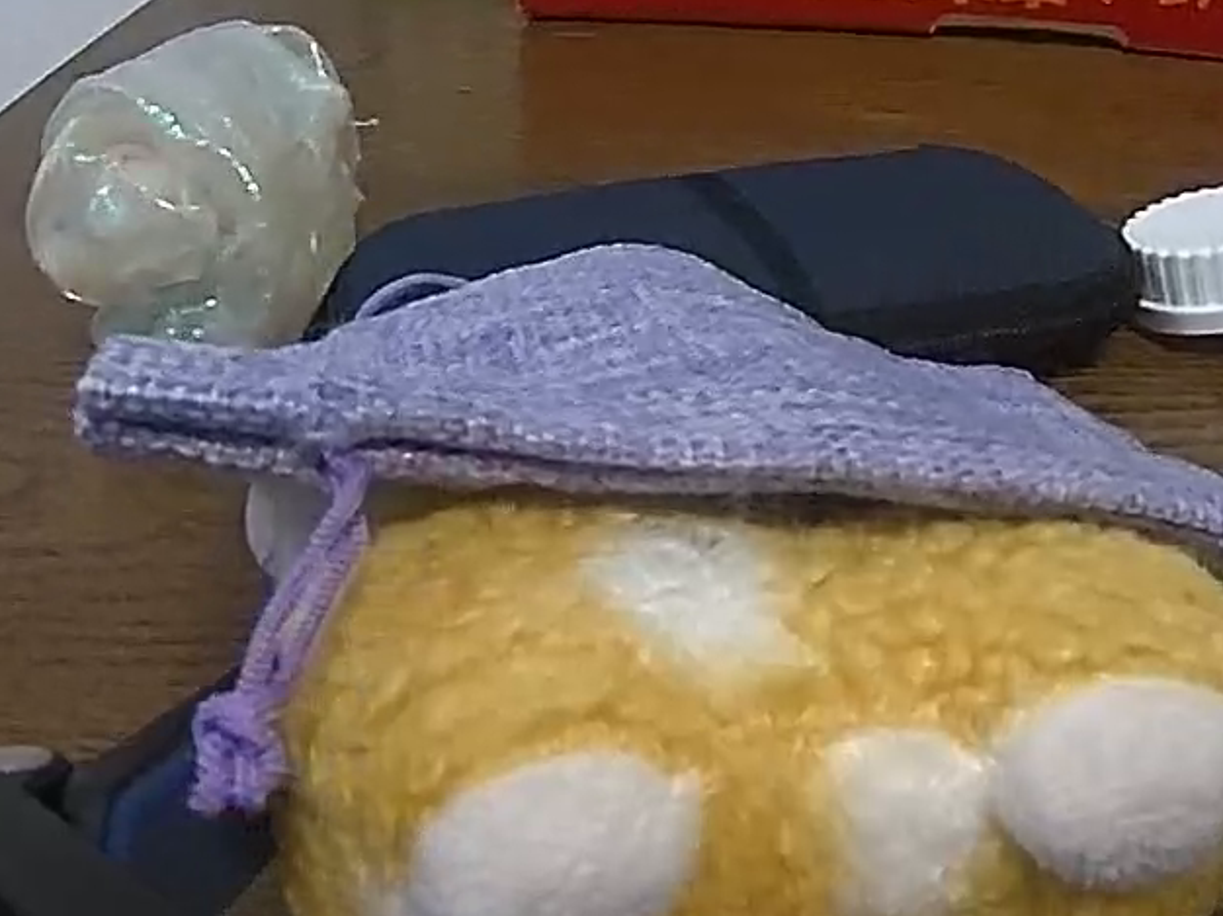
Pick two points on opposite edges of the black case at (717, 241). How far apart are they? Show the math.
Actual span ≈ 13.6 cm
Endpoints: (393, 224), (1134, 264)
Span in pixels = √((1134 - 393)² + (264 - 224)²) = 742 px
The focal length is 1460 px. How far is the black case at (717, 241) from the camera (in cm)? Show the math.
Depth = focal length × actual span / span in pixels = 1460 × 13.6 / 742 = 26.8 cm
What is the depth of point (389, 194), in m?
0.345
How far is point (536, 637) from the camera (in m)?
0.116
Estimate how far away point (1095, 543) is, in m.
0.135
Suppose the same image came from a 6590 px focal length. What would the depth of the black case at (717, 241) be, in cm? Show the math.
Depth = focal length × actual span / span in pixels = 6590 × 13.6 / 742 = 120.8 cm
